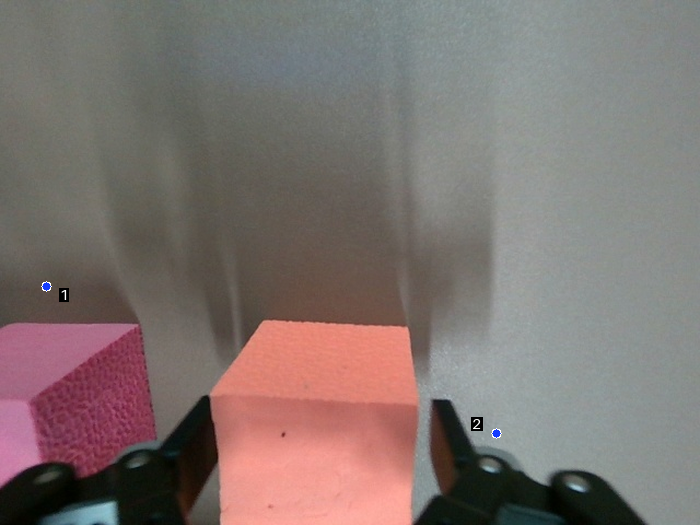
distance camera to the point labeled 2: 7.1 inches.
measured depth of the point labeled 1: 7.1 inches.
